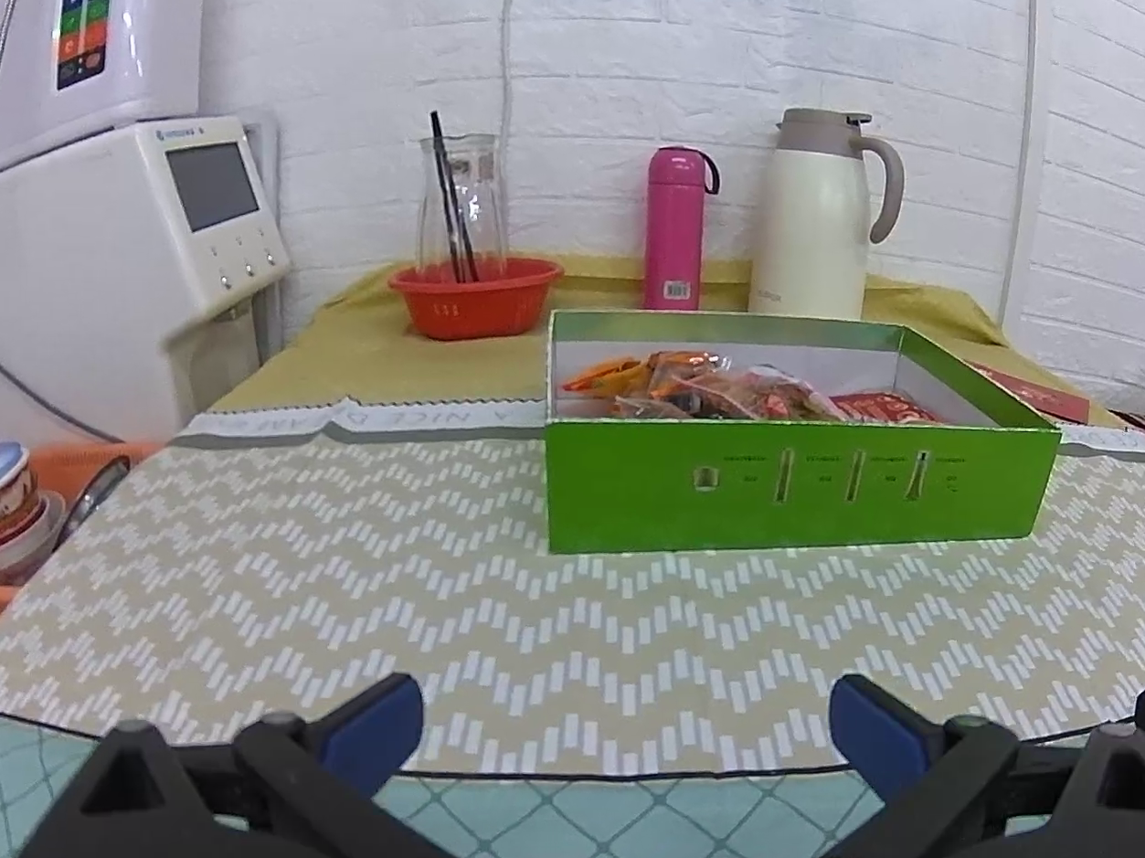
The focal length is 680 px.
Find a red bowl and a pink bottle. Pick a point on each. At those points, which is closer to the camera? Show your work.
Red bowl: at (476, 291), depth ~ 59.9 cm
Pink bottle: at (675, 229), depth ~ 68.9 cm
Compare the depths: 59.9 < 68.9
Closer to the camera: red bowl
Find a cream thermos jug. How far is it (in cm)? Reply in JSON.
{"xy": [820, 214], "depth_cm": 65.0}
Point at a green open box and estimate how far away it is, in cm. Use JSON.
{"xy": [794, 485], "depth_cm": 31.9}
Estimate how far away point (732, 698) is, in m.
0.248
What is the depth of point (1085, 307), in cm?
81.7
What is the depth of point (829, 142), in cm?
61.7
